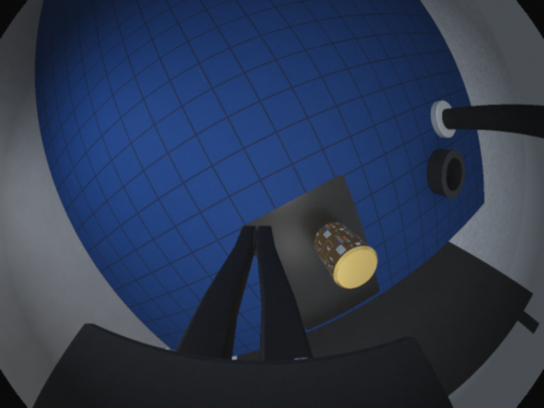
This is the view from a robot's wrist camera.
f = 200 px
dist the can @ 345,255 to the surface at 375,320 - 59.1 cm.
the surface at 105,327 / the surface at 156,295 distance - 16.3 cm.
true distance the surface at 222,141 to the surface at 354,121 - 23.3 cm.
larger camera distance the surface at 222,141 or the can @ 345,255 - The surface at 222,141.
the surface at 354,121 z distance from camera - 31.2 cm.
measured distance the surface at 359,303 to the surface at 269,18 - 65.3 cm.
